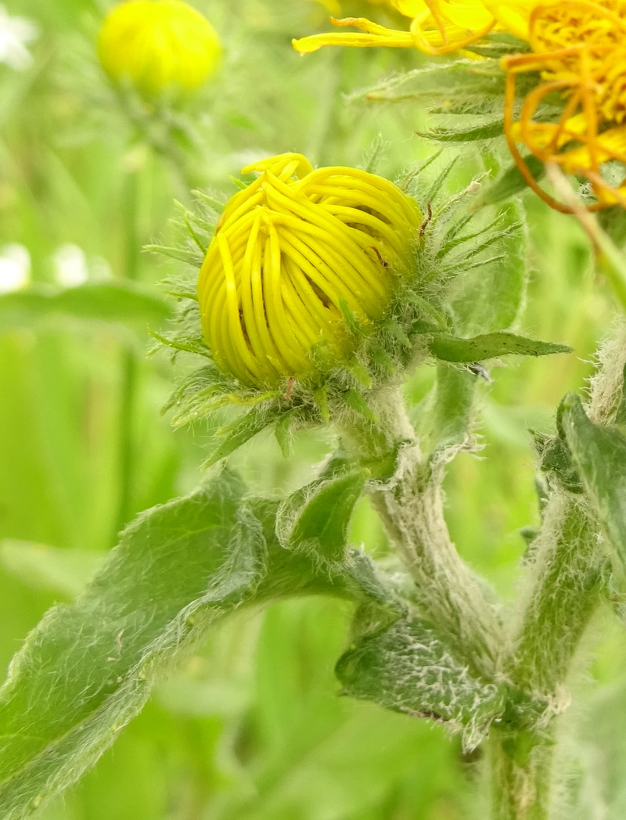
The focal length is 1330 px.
I need the width of the yellow flower disc seen at (301, 265).

about 0.7 in

Length of the thick green stem seen at (425, 532) (longest side)?

about 1.0 in

What's the straight distance from the thick green stem seen at (425, 532) over to the green stalk seen at (126, 360)?

about 2.9 in

